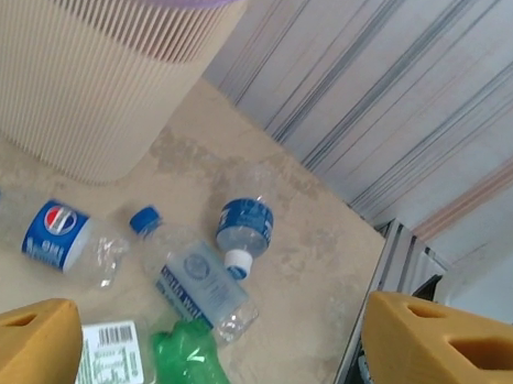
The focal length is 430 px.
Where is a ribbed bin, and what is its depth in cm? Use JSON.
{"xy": [102, 30], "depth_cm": 35.3}
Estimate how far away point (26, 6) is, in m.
0.362
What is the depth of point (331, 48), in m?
0.703
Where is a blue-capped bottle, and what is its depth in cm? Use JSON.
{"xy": [58, 236], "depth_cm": 37.9}
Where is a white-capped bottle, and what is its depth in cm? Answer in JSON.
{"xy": [244, 231], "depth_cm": 49.1}
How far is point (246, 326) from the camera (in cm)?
42.0
